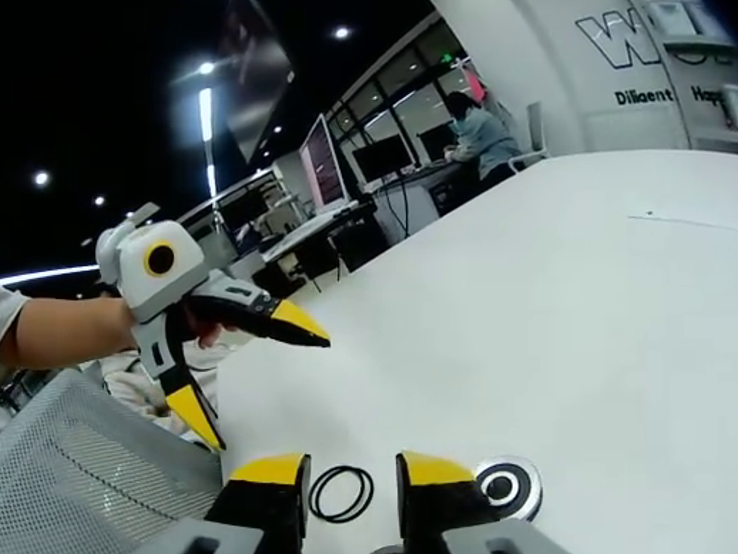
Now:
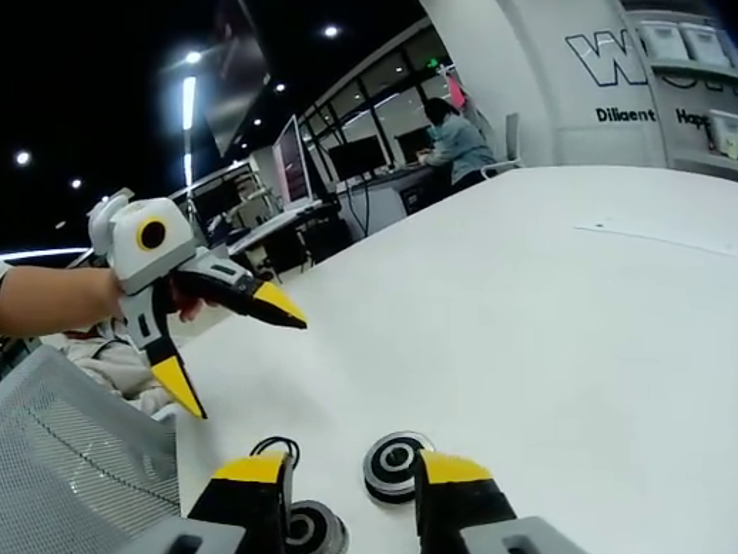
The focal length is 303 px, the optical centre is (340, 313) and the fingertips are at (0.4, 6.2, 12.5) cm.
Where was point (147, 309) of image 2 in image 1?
[161, 337]
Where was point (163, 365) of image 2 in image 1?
[177, 395]
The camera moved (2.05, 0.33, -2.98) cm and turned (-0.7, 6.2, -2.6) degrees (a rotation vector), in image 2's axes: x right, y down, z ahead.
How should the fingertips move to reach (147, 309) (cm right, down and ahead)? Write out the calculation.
In image 1: (161, 337)
Lens distortion: too large to triangulate
Depth by eye ≈ 20.7 cm
Right of the camera ≈ -15.5 cm
Down from the camera ≈ -0.3 cm
Offset = (right, down, depth) - fingertips = (-15.5, -0.3, 20.7) - (0.4, 6.2, 12.5) = (-15.9, -6.5, 8.2) cm
Is that point where the fingertips would close? no
